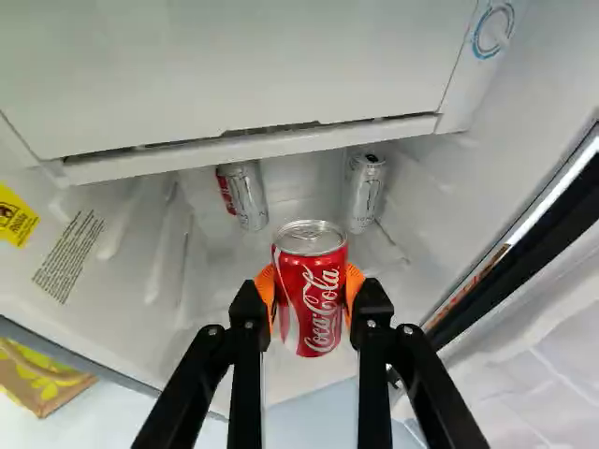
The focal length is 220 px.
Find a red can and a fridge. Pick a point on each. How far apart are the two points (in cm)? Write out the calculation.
Red can: pixel (309, 247), depth: about 16.0 cm
Fridge: pixel (127, 98), depth: about 13.6 cm
Offset across the image: about 14.6 cm
Depth offset = 16.0 - 13.6 = 2.4 cm
Total distance = sqrt(offset across the image^2 + depth offset^2) = sqrt(14.6^2 + 2.4^2) = 14.8 cm
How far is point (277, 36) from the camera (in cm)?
13.6
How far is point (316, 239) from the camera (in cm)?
16.7
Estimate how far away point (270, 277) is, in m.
0.17
